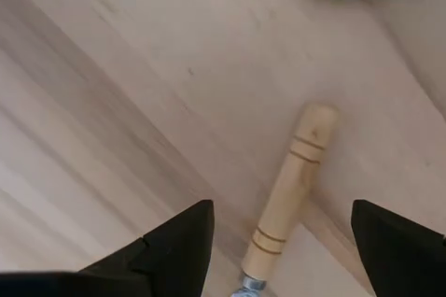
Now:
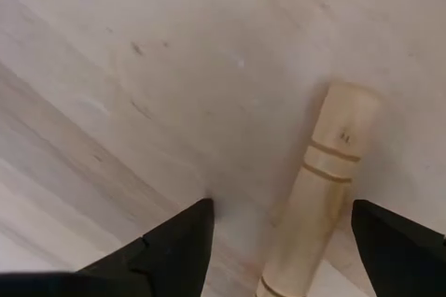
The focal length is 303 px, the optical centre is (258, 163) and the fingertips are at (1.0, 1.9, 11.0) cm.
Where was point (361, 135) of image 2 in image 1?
[326, 134]
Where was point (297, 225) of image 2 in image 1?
[282, 190]
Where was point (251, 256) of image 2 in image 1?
[249, 216]
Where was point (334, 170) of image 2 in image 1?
[308, 154]
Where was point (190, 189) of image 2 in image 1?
[214, 165]
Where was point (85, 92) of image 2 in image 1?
[156, 98]
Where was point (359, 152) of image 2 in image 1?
[324, 144]
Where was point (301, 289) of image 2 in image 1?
[284, 234]
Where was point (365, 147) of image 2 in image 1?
[328, 141]
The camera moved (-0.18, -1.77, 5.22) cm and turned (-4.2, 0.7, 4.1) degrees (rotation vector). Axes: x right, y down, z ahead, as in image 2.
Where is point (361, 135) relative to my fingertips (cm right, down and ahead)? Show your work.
In image 1: (326, 134)
Lens distortion: small
Without the rotation = (326, 134) rotated by (4.2, -0.7, -4.1) degrees = (320, 107)
Parallax in x = 320 - 361 = -41 px
Pixels from centre = 320 - 258 = 62 px
Depth = (focal length × move right - pixels from centre × move ahead) / parallax = (303 × (-0.18) - 62 × 5.22) / (-41) = (-54.54 - 323.64) / (-41) = -378.18 / (-41) = 9.2 cm
Right of the camera = (x - centre x) × depth / focal length = (361 - 258) × 9.2 / 303 = 3.1 cm
Down from the camera = (y - centre y) × depth / focal length = (135 - 163) × 9.2 / 303 = -0.9 cm
From the fingertips = (right, down, depth) - fingertips = (3.1, -0.9, 9.2) - (1.0, 1.9, 11.0) = (2.1, -2.8, -1.8) cm
Between the fingers? no
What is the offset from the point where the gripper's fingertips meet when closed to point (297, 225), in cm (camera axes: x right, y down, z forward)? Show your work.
In image 1: (282, 190)
Lens distortion: small
Without the rotation = (282, 190) rotated by (4.2, -0.7, -4.1) degrees = (279, 166)
Parallax in y = 166 - 225 = -59 px
Pixels from centre = 166 - 163 = 3 px
Depth = (focal length × move down - pixels from centre × move ahead) / parallax = (303 × (-1.77) - 3 × 5.22) / (-59) = (-536.31 - 15.66) / (-59) = -551.97 / (-59) = 9.4 cm
Right of the camera = (x - centre x) × depth / focal length = (297 - 258) × 9.4 / 303 = 1.2 cm
Down from the camera = (y - centre y) × depth / focal length = (225 - 163) × 9.4 / 303 = 1.9 cm
From the fingertips = (right, down, depth) - fingertips = (1.2, 1.9, 9.4) - (1.0, 1.9, 11.0) = (0.2, 0.0, -1.6) cm
Between the fingers? yes
